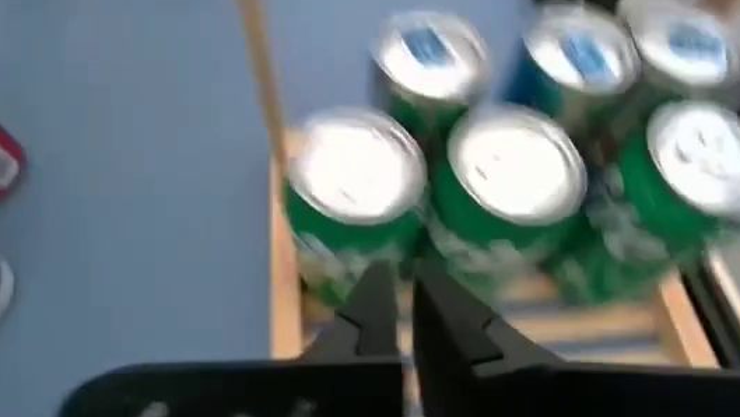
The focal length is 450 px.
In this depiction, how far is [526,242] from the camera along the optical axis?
17.6 centimetres

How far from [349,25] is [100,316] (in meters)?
0.295

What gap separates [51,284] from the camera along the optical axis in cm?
27.7

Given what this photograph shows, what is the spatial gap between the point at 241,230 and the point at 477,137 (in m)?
0.181

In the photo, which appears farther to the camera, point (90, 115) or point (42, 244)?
point (90, 115)

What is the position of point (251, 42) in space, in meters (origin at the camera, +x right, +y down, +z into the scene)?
(-0.059, -0.082, 0.223)

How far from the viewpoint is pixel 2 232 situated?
0.956 ft

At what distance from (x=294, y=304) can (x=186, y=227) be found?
0.097 meters

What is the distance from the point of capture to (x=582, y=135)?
209mm

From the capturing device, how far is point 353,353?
6.3 cm

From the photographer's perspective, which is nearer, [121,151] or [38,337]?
[38,337]

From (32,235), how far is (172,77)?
0.154 meters

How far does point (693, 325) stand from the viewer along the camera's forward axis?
0.263m

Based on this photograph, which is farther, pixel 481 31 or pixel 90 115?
pixel 481 31

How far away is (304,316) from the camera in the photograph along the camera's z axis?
26.4 cm

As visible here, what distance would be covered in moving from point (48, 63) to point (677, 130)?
1.425 ft

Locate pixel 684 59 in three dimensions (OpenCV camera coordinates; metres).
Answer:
(0.138, -0.065, 0.198)

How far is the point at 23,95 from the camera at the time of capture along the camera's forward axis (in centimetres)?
34.4

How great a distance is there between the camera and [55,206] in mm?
302

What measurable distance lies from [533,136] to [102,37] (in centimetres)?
37.0

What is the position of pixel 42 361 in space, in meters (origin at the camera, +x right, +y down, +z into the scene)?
(-0.190, 0.089, 0.257)

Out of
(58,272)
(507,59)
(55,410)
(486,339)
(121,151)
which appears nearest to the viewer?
(486,339)

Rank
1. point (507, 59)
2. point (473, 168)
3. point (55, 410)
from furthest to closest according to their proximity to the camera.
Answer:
point (507, 59), point (55, 410), point (473, 168)
